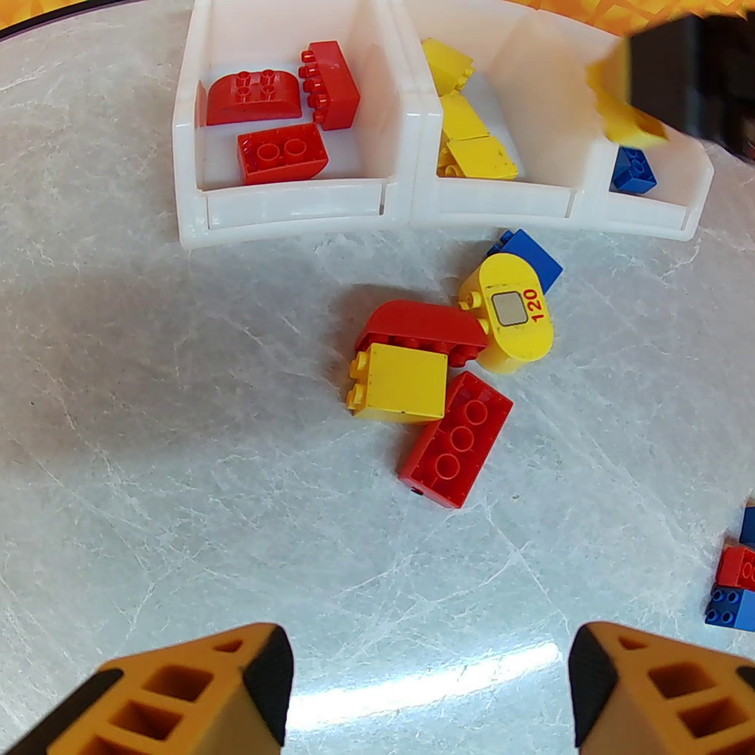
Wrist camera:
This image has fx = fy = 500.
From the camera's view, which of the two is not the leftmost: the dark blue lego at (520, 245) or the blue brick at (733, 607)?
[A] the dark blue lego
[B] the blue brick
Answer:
[B]
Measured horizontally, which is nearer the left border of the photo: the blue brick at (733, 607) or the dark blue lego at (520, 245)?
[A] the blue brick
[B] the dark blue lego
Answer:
[B]
